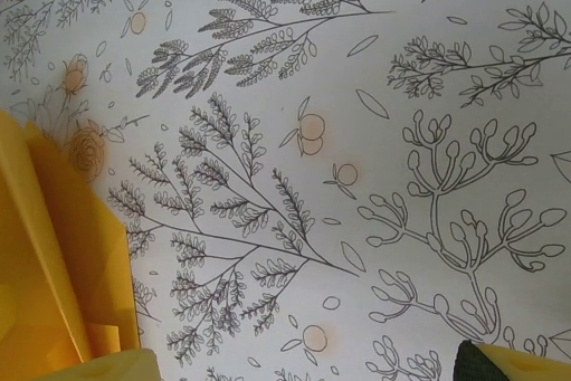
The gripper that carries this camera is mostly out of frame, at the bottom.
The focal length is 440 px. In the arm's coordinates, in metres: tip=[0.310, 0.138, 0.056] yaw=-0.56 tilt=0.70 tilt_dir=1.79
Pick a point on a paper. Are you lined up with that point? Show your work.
Paper: pixel (370, 149)
Where the gripper would land if lowered vertically: (384, 320)
Offset right in the image: about -0.003 m
Offset up in the image: about 0.052 m
Image right, in the arm's axes = (cos(yaw), sin(yaw)) = (cos(-0.56), sin(-0.56)) = (0.847, -0.531)
Image up, in the arm's axes = (-sin(yaw), cos(yaw)) = (0.531, 0.847)
Move = offset right * image right + offset up * image up = -0.003 * (0.847, -0.531) + 0.052 * (0.531, 0.847) = (0.025, 0.046) m
Target = tip + move = (0.310, 0.138) + (0.025, 0.046) = (0.335, 0.184) m
Length of the move = sqrt(0.025^2 + 0.046^2) = 0.052 m
Lined up (within 0.02 m)? 0.052 >= 0.02, so no
